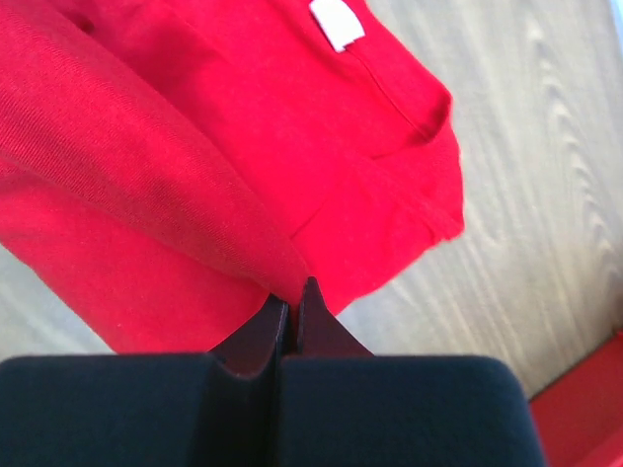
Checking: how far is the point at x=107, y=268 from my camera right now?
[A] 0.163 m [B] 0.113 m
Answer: [A] 0.163 m
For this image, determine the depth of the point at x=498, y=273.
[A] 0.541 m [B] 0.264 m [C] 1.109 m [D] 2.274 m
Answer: [B] 0.264 m
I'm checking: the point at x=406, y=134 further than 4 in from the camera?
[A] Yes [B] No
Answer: [A] Yes
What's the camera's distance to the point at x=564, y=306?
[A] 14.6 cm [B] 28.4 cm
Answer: [B] 28.4 cm
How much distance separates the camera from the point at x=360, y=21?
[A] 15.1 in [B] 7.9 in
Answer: [B] 7.9 in
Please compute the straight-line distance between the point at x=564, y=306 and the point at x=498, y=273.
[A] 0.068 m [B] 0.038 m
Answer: [A] 0.068 m
